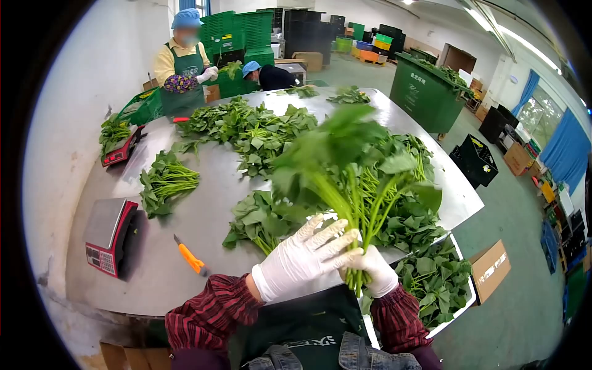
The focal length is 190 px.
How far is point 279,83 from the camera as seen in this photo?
183.5 centimetres

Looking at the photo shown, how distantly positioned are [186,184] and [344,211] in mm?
630

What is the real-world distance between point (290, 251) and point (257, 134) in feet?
2.031

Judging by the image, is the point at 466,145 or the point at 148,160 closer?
the point at 148,160

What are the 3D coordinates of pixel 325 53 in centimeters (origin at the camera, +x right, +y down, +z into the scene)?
(28.7, -316.4, 335.8)

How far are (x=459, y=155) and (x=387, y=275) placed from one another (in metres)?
2.729

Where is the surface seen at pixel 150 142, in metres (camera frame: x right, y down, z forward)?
(-1.036, -0.333, 0.837)

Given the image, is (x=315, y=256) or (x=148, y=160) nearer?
(x=315, y=256)

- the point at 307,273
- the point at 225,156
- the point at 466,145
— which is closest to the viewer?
the point at 307,273

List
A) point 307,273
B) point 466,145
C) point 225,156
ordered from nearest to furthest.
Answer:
point 307,273
point 225,156
point 466,145

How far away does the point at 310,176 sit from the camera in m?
0.321

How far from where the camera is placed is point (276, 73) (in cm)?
177.5

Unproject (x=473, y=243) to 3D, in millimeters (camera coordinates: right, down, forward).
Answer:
(1816, 559, 1516)

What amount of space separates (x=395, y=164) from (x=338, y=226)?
0.608 ft

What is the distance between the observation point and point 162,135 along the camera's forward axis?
0.866 metres

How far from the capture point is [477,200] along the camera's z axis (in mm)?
762

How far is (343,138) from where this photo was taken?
31.2 centimetres

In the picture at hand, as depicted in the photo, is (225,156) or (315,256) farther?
(225,156)

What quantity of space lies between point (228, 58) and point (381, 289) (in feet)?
9.069

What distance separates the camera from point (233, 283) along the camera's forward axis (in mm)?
265

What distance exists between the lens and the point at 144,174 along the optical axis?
1.615 ft

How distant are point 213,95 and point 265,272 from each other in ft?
8.368

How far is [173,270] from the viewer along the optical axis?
50.7 cm
